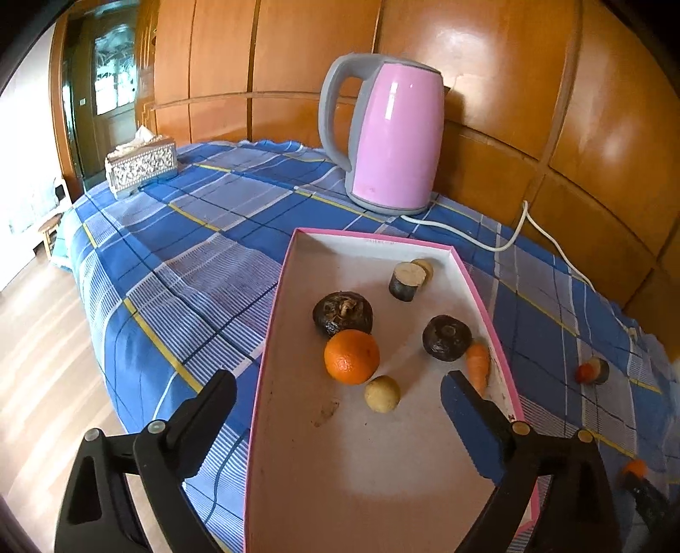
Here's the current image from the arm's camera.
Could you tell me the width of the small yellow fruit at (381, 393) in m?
0.024 metres.

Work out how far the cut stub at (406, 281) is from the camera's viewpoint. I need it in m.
0.241 metres.

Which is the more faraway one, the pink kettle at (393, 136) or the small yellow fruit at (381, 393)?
The pink kettle.

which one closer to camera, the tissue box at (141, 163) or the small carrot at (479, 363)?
The small carrot.

